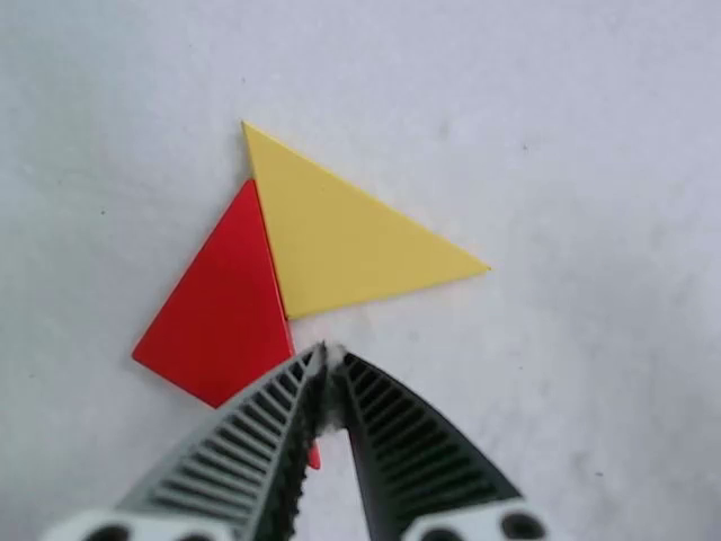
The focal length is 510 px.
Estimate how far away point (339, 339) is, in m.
0.160
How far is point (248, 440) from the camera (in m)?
0.096
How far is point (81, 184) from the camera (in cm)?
16.5
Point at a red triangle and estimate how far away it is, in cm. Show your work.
Location: (221, 310)
Edges: (189, 266), (289, 333)
Size in pixels = √((289 - 189)² + (333 - 266)²) = 120 px
Real size ≈ 3.6 cm
Depth = focal length · real size / size in pixels = 510 · 3.6 / 120 = 15.3 cm
